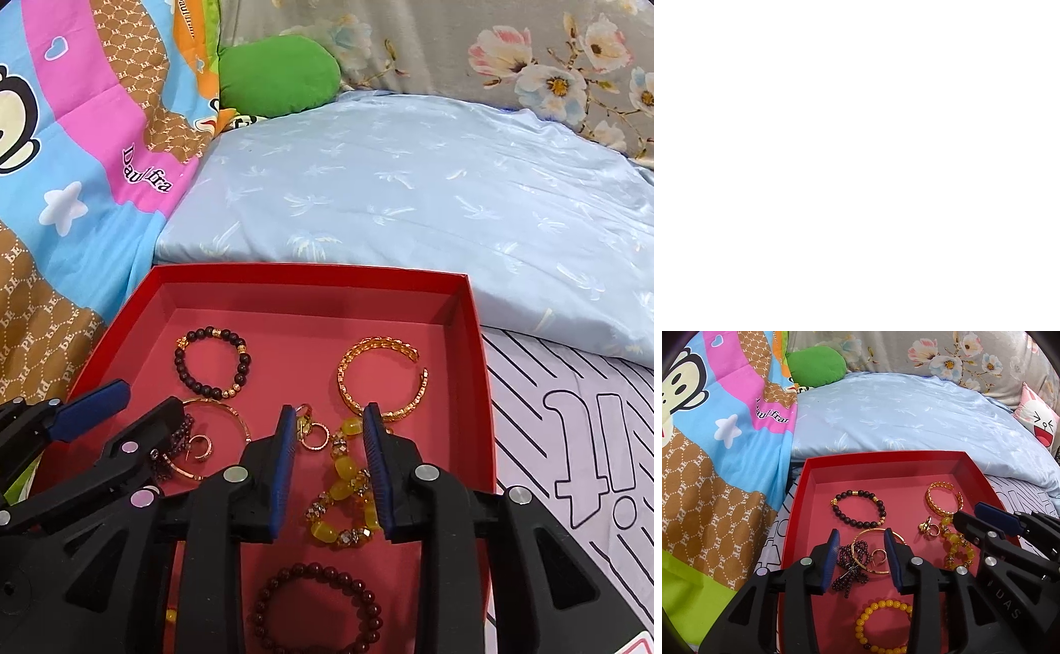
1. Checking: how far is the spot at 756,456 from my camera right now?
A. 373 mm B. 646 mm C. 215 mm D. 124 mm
C.
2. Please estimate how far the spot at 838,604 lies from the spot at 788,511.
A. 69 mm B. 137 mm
B.
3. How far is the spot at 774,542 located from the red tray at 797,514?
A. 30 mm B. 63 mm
B.
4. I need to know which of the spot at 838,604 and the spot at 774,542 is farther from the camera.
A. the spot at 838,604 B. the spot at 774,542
B.
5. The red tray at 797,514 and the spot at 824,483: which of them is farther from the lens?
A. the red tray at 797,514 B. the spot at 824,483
B.
